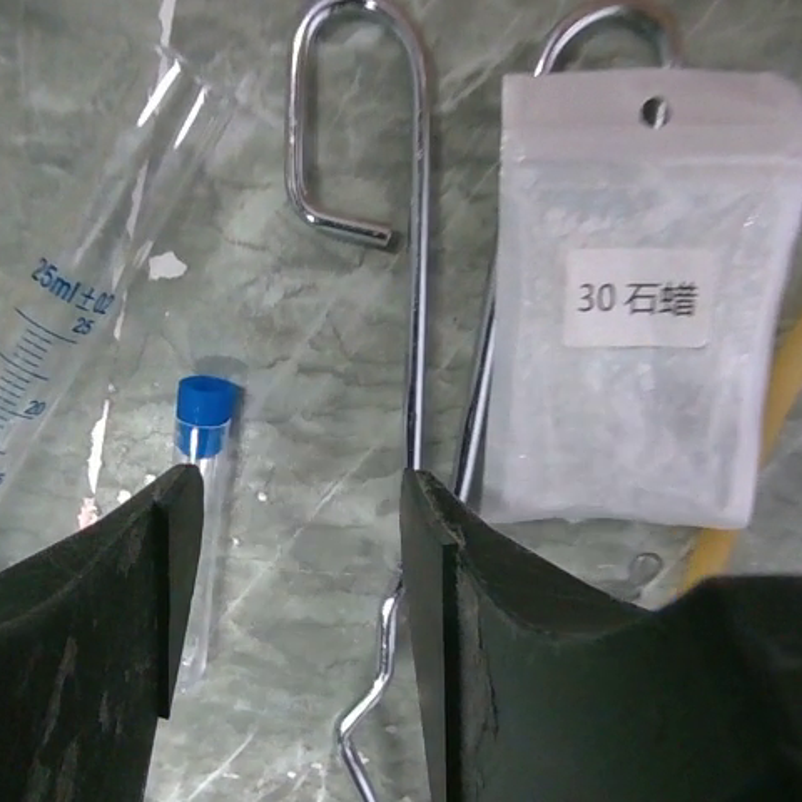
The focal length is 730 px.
Operator: Which side is the white packet at 647,209 on compared to the tan rubber tubing at 791,380 in the image, right or left?
Robot: left
Operator: Along the horizontal axis of the image, is the small blue-capped tube at 204,408 left or right of the white packet at 647,209?
Robot: left
Operator: Quick one: the white packet at 647,209 wider than 1 inch? Reply YES or NO.
Robot: YES
Operator: What vertical direction in the picture is the small blue-capped tube at 204,408 from the white packet at 647,209, up or down?
Robot: down
Operator: To reach the tan rubber tubing at 791,380, which vertical direction in the picture must the white packet at 647,209 travel?
Robot: down
